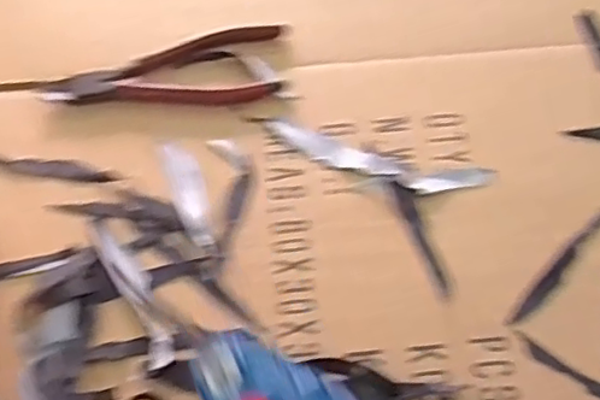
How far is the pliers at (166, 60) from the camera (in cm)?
48.2
